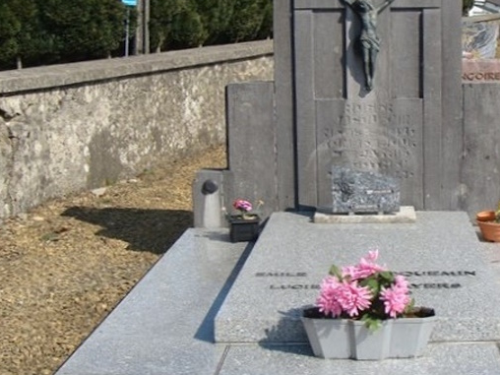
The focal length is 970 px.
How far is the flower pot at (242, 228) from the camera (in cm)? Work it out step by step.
Opposite edges: (228, 228), (261, 228)
Actual size ≈ 23.6 cm
Size in pixels = 261 - 228 = 33 px
Distance = focal length × actual size / size in pixels = 970 × 23.6 / 33 = 693.7 cm
